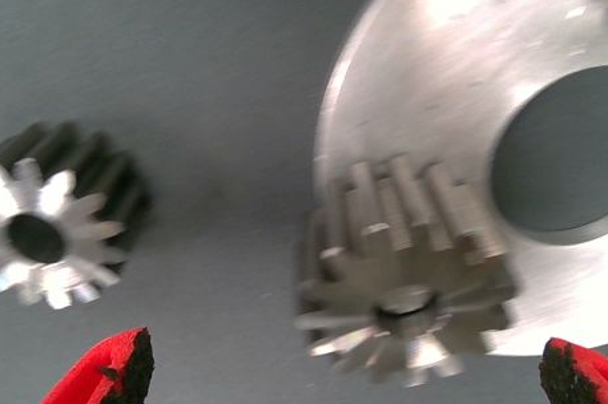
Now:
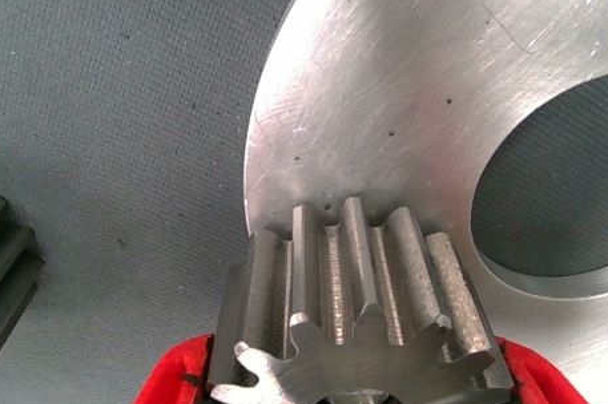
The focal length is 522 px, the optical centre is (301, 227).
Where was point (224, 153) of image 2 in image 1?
[302, 122]
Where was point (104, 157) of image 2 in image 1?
[211, 122]
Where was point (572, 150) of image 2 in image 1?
[562, 128]
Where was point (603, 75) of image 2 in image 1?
[585, 68]
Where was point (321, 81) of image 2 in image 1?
[382, 67]
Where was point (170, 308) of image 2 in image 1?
[244, 250]
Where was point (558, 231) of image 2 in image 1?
[551, 193]
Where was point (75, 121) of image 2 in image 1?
[193, 93]
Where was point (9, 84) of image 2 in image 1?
[150, 64]
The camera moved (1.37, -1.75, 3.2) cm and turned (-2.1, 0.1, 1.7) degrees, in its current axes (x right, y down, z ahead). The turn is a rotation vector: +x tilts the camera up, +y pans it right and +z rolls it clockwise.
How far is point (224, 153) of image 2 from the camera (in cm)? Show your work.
In image 1: (302, 122)
Lens distortion: small
Corrected for the turn = (302, 122) rotated by (2.1, -0.1, -1.7) degrees = (298, 102)
Disparity in x = 298 − 224 = 74 px
Pixels from centre = 298 − 301 = -3 px
Depth = (focal length × move right − pixels from centre × move ahead) / disparity = (522 × 1.37 − (-3) × 3.2) / 74 = (715.14 − (-9.6)) / 74 = 724.74 / 74 = 9.8 cm
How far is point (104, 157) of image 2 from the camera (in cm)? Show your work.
In image 1: (211, 122)
Lens distortion: small
Corrected for the turn = (211, 122) rotated by (2.1, -0.1, -1.7) degrees = (206, 105)
Disparity in x = 206 − 104 = 102 px
Pixels from centre = 206 − 301 = -95 px
Depth = (focal length × move right − pixels from centre × move ahead) / disparity = (522 × 1.37 − (-95) × 3.2) / 102 = (715.14 − (-304)) / 102 = 1019.14 / 102 = 10.0 cm
